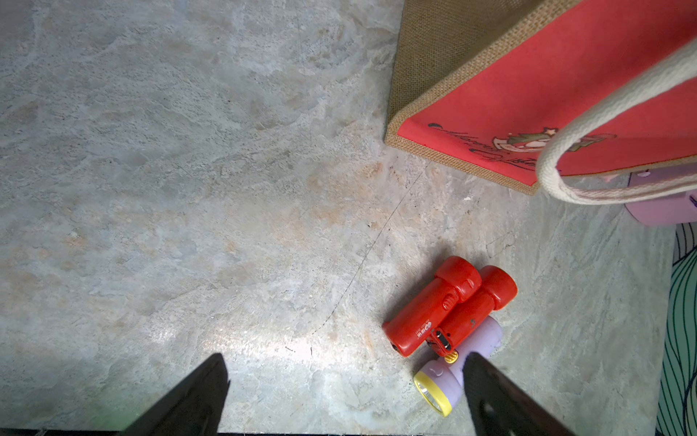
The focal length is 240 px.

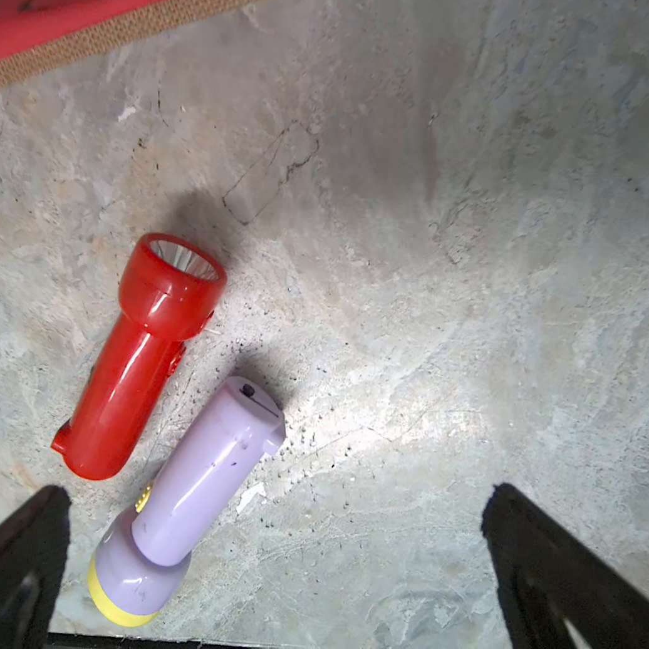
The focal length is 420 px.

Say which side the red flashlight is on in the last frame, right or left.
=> left
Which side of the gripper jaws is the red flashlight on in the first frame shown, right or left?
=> right
